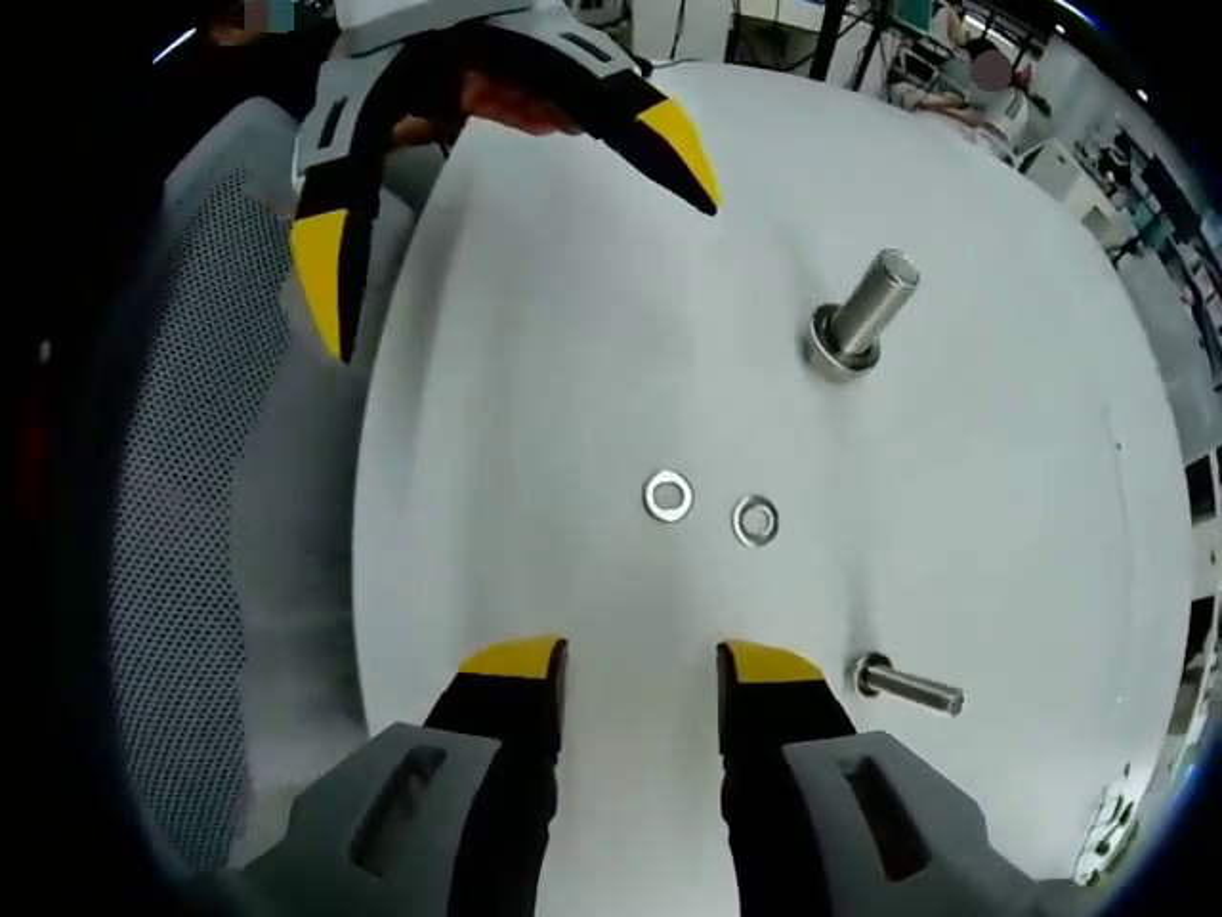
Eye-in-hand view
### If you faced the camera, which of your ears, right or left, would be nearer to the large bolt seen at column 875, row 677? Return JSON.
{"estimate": "left"}

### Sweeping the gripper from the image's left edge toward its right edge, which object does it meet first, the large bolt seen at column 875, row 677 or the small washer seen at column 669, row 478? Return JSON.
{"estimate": "the small washer"}

